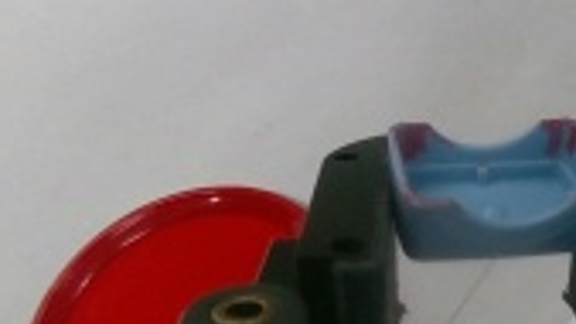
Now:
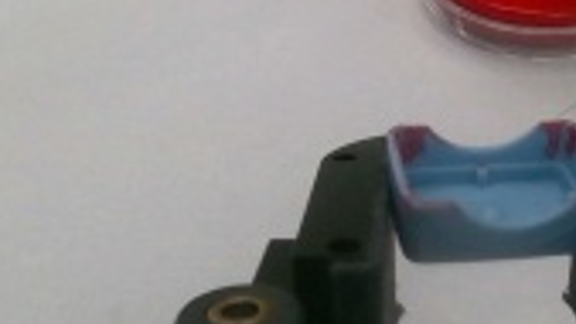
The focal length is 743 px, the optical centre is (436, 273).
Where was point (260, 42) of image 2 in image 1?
out of view
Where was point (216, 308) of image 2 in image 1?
on the gripper
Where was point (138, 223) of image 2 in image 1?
out of view
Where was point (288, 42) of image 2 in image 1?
out of view
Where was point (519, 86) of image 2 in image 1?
out of view
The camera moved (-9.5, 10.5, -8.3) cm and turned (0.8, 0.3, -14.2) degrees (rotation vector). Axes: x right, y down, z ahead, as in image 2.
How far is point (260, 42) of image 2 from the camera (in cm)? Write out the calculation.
In image 1: out of view, so can't triangulate
Depth by eye ≈ 24.7 cm
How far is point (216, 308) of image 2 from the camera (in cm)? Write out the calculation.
In image 1: it moves with the camera, so can't triangulate
Depth by eye ≈ 8.0 cm
